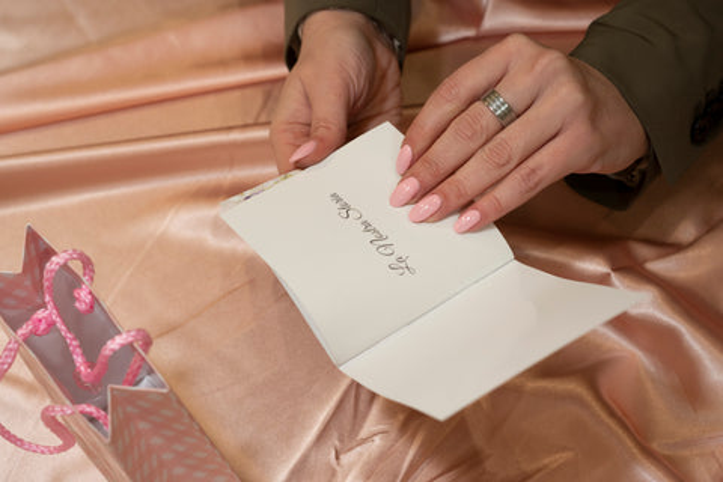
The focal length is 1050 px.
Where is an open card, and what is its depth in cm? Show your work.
Position in the image: (408, 283)
Opposite edges: (237, 196), (550, 353)
Size in pixels = sqrt((550 - 237)**2 + (353 - 196)**2) = 350 px
Real size ~ 19.0 cm
Distance = focal length * real size / size in pixels = 1050 * 19.0 / 350 = 57.0 cm
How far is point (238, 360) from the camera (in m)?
0.67
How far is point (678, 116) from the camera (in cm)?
68.3
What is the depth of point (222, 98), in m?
0.86
